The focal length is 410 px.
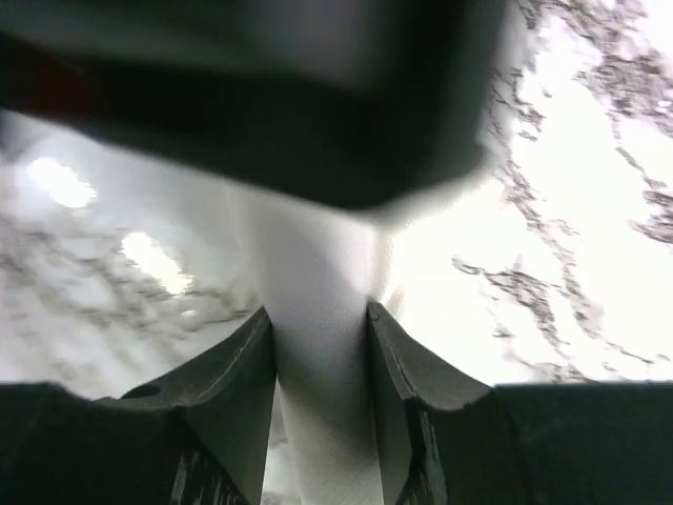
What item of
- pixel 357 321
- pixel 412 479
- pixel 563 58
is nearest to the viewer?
pixel 412 479

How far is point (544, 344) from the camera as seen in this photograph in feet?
0.576

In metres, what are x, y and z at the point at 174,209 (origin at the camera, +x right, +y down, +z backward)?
(-0.059, -0.016, -0.147)

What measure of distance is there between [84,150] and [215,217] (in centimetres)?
4.9

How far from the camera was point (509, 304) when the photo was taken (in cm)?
17.0

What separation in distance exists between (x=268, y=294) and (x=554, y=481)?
0.117 meters

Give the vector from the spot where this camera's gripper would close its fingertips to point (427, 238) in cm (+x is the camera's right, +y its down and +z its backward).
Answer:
(4.0, -2.6, -1.2)

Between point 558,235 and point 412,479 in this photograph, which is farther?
point 558,235

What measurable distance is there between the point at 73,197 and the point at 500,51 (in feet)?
0.537

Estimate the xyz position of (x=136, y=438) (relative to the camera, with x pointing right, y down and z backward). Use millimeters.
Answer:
(-24, 22, -49)

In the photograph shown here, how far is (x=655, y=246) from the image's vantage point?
17.6cm

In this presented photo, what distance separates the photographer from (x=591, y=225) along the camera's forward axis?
0.558 feet

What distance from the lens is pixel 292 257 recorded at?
0.135 metres

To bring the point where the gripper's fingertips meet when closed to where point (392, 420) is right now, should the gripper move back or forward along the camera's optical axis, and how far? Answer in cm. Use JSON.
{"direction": "back", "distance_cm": 7.0}

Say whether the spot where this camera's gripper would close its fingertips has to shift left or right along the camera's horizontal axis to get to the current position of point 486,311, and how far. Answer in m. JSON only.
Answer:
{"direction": "right", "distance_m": 0.067}

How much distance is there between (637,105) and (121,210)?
0.204 metres

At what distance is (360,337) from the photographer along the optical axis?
13.8 cm

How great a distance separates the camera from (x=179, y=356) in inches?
6.11

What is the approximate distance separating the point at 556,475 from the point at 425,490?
3.9 centimetres

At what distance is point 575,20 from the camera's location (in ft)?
0.513

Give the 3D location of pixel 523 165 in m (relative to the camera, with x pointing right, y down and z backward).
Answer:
(0.073, -0.035, -0.162)

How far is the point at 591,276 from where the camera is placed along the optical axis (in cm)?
17.4

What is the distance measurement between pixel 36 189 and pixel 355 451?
143 millimetres

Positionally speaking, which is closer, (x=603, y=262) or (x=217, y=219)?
(x=217, y=219)

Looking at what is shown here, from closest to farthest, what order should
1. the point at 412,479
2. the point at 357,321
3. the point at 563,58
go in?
1. the point at 412,479
2. the point at 357,321
3. the point at 563,58

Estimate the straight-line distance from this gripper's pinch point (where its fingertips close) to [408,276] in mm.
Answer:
38
